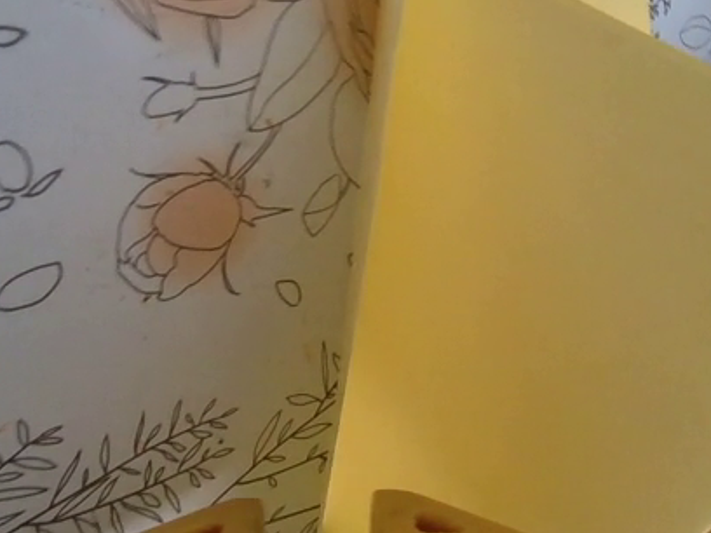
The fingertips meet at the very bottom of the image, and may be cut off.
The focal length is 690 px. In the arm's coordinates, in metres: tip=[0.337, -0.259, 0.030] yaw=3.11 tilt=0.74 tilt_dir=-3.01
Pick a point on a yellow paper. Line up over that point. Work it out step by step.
Yellow paper: pixel (616, 296)
Spot straight below the gripper: (232, 464)
Gap right in the image ≈ 0.034 m
Gap up in the image ≈ 0.030 m
Image right, in the arm's axes = (cos(yaw), sin(yaw)) = (cos(3.11), sin(3.11)) = (-1.000, 0.032)
Image up, in the arm's axes = (-sin(yaw), cos(yaw)) = (-0.032, -1.000)
Move = gap right × image right + gap up × image up = 0.034 × (-1.000, 0.032) + 0.030 × (-0.032, -1.000) = (-0.035, -0.029) m
Target = tip + move = (0.337, -0.259) + (-0.035, -0.029) = (0.302, -0.288) m
Length of the move = √((-0.035)² + (-0.029)²) = 0.045 m
Lined up before the move (within 0.02 m)? 0.045 ≥ 0.02, so no
